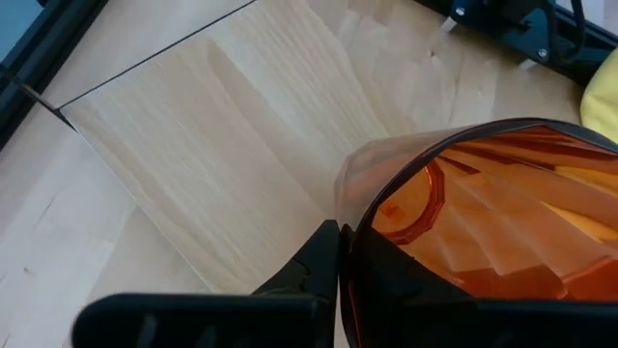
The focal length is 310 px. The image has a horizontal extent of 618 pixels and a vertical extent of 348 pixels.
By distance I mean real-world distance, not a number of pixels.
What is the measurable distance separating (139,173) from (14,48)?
0.144 m

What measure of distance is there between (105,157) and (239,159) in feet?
0.281

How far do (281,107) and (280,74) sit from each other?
0.028 m

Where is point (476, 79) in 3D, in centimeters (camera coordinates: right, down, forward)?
(18.4, -10.9, 34.6)

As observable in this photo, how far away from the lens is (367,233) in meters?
0.089

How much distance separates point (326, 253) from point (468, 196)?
9.6 cm

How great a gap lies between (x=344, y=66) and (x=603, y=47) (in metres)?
0.339

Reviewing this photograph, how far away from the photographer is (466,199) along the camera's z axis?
0.467ft

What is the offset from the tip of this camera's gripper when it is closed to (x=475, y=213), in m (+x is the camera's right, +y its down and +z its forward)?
(0.064, -0.003, 0.031)

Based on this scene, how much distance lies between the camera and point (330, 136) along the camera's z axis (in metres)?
0.242

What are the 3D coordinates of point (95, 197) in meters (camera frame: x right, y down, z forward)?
(-0.162, 0.015, 0.232)

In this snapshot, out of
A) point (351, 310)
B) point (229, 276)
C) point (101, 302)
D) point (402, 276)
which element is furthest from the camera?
point (229, 276)

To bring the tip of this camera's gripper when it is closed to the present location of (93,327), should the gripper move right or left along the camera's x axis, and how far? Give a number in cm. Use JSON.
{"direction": "left", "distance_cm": 3.4}

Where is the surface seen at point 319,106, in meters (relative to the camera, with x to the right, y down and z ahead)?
(0.006, -0.056, 0.246)

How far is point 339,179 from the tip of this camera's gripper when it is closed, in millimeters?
119

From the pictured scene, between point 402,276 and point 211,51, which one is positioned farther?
point 211,51

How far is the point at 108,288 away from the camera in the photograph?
220 mm

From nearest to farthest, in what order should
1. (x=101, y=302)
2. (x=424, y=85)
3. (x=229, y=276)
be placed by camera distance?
(x=101, y=302), (x=229, y=276), (x=424, y=85)

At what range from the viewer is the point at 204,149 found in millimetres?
218

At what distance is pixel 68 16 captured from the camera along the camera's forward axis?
0.245 meters

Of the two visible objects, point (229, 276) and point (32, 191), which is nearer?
point (229, 276)

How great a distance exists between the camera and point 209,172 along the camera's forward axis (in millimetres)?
214

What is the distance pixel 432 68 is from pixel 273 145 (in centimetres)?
21.1

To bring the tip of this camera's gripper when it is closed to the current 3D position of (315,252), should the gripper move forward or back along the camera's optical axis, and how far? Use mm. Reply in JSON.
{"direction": "back", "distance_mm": 34}

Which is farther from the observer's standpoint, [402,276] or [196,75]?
[196,75]

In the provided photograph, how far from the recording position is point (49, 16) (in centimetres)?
24.2

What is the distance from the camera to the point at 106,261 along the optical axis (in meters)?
0.224
